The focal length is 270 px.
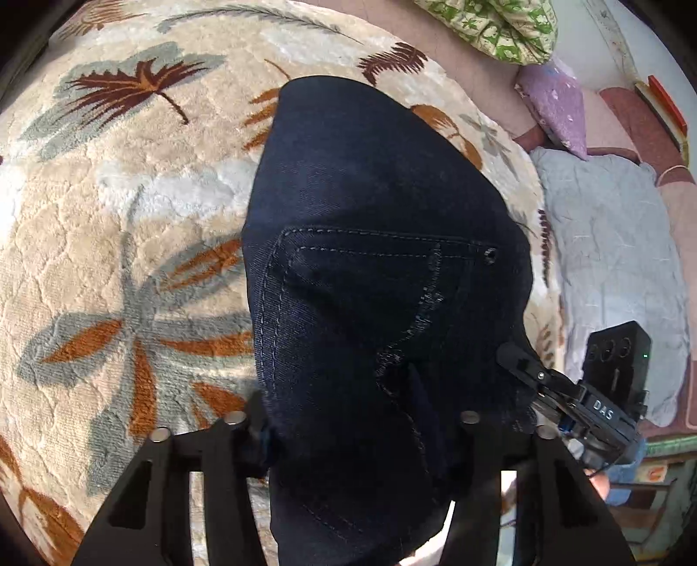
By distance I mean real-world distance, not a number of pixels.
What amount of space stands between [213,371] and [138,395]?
0.04 metres

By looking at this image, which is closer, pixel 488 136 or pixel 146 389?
pixel 146 389

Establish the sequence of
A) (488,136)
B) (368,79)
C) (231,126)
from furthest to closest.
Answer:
(488,136) > (368,79) > (231,126)

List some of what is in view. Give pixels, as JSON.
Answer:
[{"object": "dark navy denim pants", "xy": [384, 261]}, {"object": "pale blue-grey cloth", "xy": [619, 261]}]

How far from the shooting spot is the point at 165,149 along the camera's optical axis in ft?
0.38

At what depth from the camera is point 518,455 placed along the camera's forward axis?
2.44 inches

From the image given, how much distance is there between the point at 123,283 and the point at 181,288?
34mm

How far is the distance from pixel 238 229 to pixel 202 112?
0.10 metres

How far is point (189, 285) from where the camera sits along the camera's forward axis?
0.390 ft

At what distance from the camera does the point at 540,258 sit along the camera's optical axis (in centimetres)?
40.0

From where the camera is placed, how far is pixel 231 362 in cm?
12.4

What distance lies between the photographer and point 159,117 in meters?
0.11

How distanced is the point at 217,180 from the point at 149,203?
43 mm

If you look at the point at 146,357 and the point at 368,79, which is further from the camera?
the point at 368,79

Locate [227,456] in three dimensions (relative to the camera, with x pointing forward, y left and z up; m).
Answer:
(0.062, 0.036, -0.047)

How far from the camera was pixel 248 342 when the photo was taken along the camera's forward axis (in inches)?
5.15

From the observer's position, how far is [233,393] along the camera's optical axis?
4.77 inches

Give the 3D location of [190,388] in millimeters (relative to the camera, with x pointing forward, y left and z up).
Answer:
(110, 79, -46)
